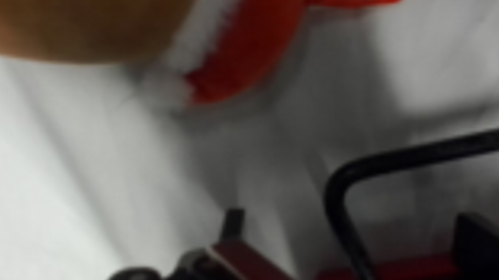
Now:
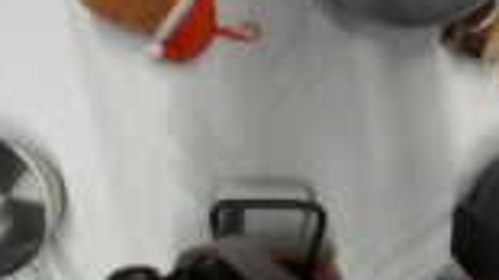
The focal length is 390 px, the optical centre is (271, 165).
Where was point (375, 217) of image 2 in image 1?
out of view
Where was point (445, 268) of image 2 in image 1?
out of view
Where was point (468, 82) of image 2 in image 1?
out of view
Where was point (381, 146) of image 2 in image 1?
out of view
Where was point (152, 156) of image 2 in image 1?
hidden
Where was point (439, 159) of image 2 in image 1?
out of view
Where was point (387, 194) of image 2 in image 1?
out of view
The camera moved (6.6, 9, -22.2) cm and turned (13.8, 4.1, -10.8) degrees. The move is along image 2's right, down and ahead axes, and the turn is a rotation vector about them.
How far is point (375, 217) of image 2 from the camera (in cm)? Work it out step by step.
Match in image 1: out of view, so can't triangulate
Depth ≈ 40.8 cm
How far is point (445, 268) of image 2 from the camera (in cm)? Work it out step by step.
Match in image 1: out of view, so can't triangulate
Depth ≈ 41.7 cm
